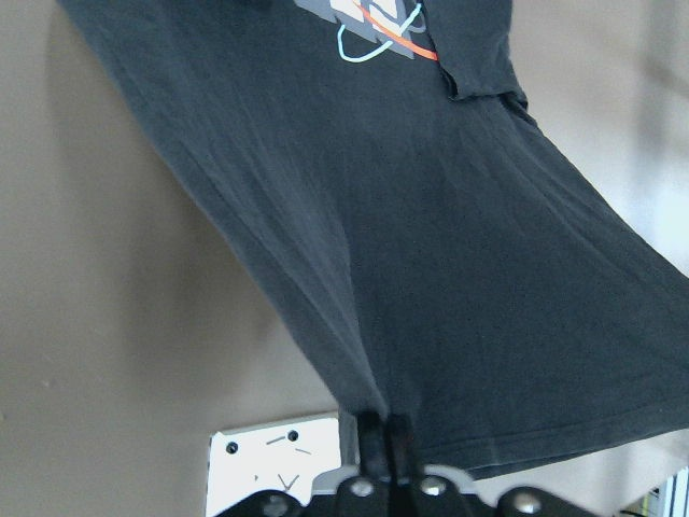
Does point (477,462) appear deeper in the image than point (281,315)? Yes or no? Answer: Yes
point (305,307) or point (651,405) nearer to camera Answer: Point (305,307)
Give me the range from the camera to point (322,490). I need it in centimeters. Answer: ~10.8cm
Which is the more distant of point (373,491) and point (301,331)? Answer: Point (301,331)
